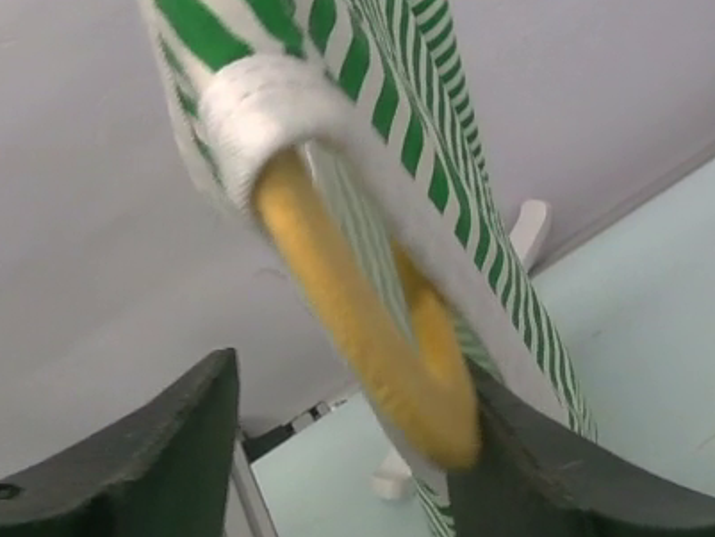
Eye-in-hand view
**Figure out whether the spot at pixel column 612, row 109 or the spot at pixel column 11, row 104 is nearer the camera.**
Closer: the spot at pixel column 11, row 104

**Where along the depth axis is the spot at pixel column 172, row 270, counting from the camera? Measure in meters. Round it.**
About 0.64 m.

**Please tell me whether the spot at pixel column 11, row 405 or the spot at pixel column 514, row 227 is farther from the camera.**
Farther: the spot at pixel column 514, row 227

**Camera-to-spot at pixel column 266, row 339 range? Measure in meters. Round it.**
0.70 m or so.

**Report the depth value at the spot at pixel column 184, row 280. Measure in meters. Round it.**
The camera is 0.65 m from the spot at pixel column 184, row 280.

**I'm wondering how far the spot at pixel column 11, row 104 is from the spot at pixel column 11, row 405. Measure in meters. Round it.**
0.28 m or so.

